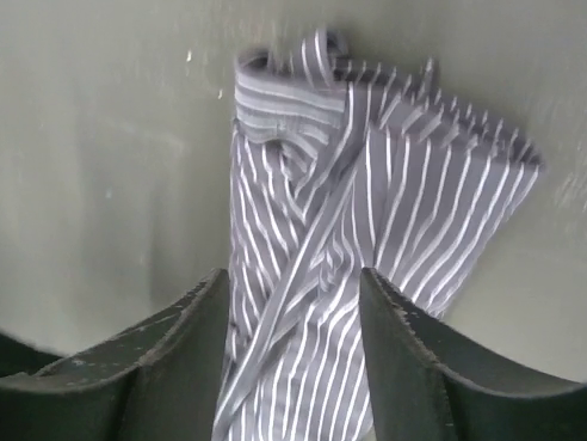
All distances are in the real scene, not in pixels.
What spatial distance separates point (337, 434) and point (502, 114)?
0.16 metres

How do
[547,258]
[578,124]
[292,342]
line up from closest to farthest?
[578,124]
[547,258]
[292,342]

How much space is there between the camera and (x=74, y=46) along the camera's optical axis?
8.76 inches

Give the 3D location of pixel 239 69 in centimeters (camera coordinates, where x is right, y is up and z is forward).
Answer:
(-2.0, 5.5, 17.1)

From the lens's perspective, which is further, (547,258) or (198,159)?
(198,159)

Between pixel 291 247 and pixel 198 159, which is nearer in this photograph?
pixel 291 247

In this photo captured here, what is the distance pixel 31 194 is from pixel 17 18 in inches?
3.74

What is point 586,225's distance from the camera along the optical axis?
17.4cm

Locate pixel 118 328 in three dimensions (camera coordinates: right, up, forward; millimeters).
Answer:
(-108, -66, 292)

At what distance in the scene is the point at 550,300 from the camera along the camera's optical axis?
0.19m

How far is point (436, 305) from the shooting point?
190 mm

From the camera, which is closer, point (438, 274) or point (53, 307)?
point (438, 274)

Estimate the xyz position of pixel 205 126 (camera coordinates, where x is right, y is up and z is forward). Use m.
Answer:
(-0.040, 0.043, 0.215)

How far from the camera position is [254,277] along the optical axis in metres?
0.21

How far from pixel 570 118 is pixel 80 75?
216mm

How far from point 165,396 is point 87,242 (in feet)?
0.72

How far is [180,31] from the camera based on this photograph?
201mm

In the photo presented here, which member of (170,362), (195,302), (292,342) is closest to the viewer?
(170,362)

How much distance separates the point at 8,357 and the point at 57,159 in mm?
105

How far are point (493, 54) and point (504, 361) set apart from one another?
0.12 m

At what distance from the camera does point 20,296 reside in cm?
31.4

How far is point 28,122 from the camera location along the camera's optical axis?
251mm

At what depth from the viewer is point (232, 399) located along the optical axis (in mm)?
231
